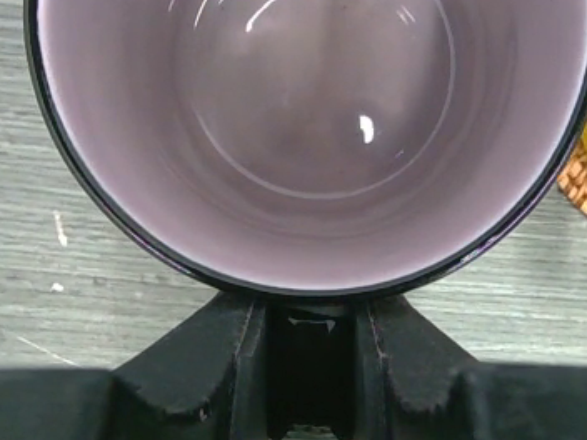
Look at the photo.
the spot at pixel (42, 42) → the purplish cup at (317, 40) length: 6 cm.
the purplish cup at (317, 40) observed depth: 14 cm.
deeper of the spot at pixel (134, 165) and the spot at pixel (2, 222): The spot at pixel (2, 222).
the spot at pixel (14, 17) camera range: 19 cm.
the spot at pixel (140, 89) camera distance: 12 cm.
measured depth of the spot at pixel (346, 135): 14 cm.
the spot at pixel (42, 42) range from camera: 10 cm.
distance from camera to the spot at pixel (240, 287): 10 cm.
